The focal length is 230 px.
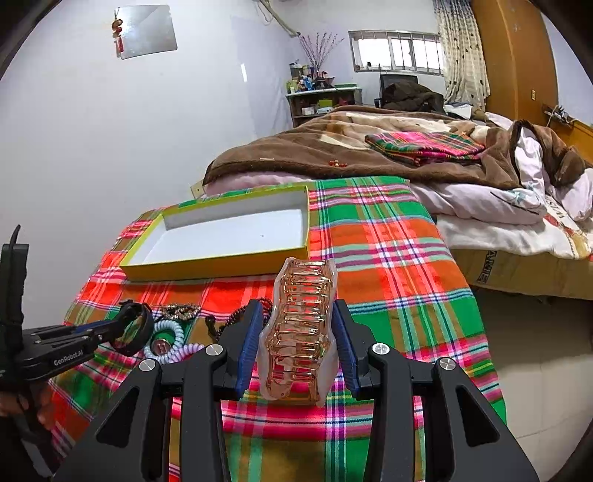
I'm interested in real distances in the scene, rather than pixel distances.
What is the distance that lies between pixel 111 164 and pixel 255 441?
1.131 meters

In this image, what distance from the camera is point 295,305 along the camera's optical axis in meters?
0.114

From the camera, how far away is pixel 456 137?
0.642 meters

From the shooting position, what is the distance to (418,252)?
0.231m

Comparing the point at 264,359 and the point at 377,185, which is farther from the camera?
the point at 377,185

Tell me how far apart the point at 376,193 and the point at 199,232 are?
0.981ft

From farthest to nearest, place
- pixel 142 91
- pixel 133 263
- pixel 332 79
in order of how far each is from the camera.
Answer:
1. pixel 332 79
2. pixel 142 91
3. pixel 133 263

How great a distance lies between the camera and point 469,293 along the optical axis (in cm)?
17.4

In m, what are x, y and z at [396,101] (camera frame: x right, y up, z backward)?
(0.993, 1.437, -1.727)

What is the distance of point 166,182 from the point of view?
104.7 centimetres

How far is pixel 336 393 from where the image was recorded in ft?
0.458

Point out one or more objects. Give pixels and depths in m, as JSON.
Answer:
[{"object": "bed", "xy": [424, 176], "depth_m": 0.450}]

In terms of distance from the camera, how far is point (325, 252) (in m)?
0.263

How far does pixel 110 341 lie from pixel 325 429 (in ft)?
0.706

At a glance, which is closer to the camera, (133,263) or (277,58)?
(133,263)

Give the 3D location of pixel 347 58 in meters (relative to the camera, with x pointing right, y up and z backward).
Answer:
(0.588, 2.128, -1.835)

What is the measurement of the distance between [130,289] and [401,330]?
348 millimetres

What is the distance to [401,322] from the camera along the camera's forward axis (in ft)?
0.569
